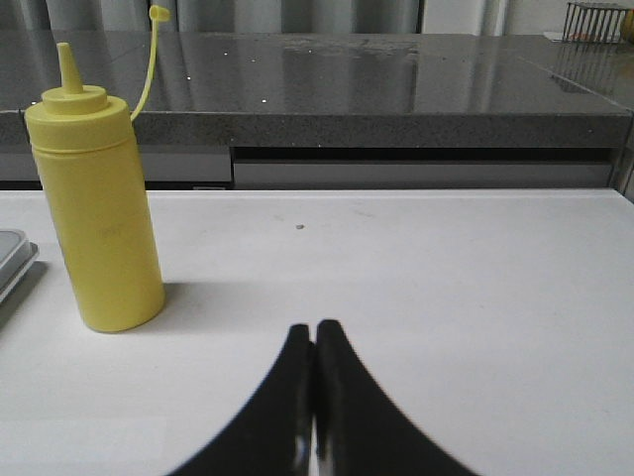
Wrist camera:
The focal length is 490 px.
What is the true 3D distance from pixel [176, 388] to pixel [447, 319], in metres? Just the number.
0.207
is pixel [166, 217] behind pixel [176, 388] depth-wise
Write 1 for yes and 0 for no.
1
Kindly provide the distance between pixel [269, 396] and pixel [249, 301]. (Unit: metres) Just the number.
0.329
